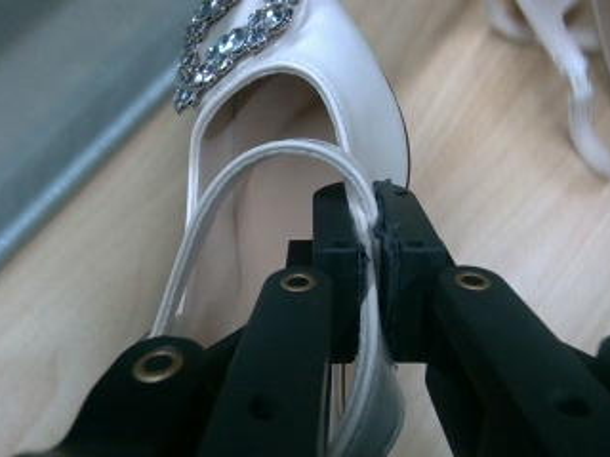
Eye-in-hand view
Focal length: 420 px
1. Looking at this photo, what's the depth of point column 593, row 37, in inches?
7.7 in
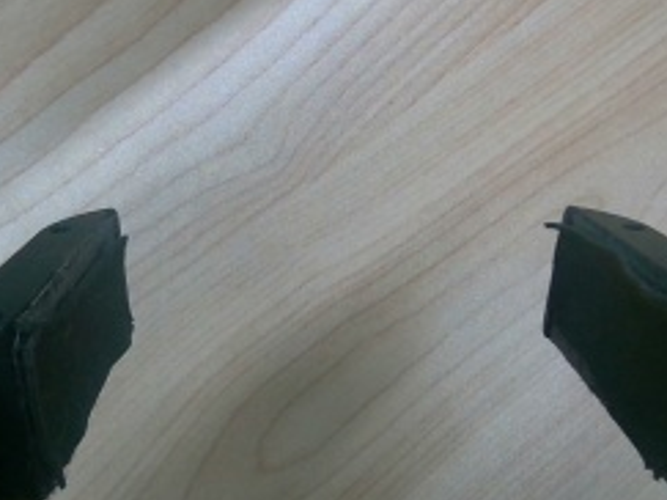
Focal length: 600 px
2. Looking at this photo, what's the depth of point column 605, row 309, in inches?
3.6 in
